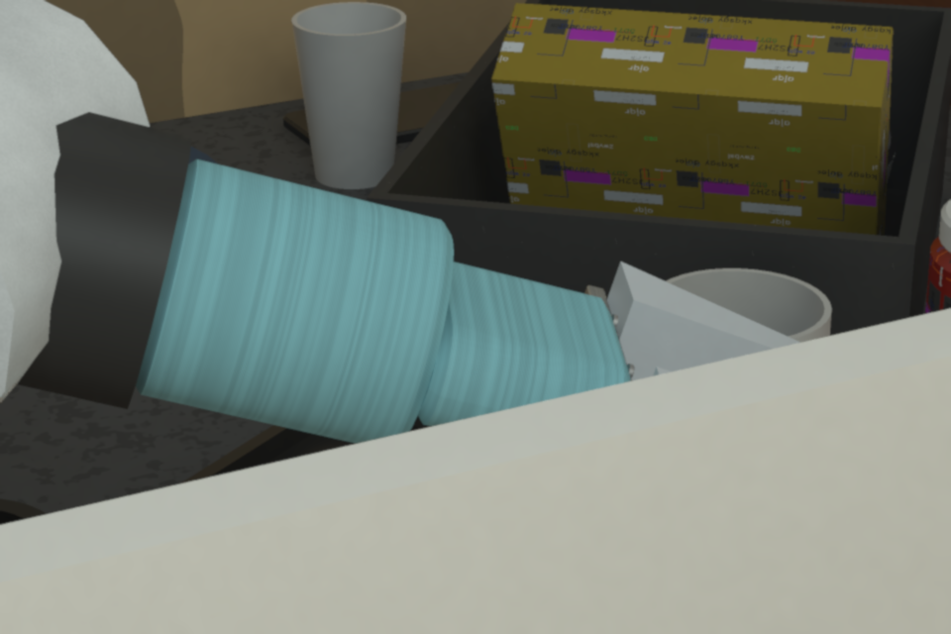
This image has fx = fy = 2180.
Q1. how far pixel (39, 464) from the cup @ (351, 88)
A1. About 38.7 centimeters.

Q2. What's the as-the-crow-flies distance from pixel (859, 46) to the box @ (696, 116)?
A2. Somewhere around 9.1 centimeters.

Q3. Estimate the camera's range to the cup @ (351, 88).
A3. Its depth is about 135.1 centimeters.

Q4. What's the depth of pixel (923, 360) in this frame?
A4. About 46.5 centimeters.

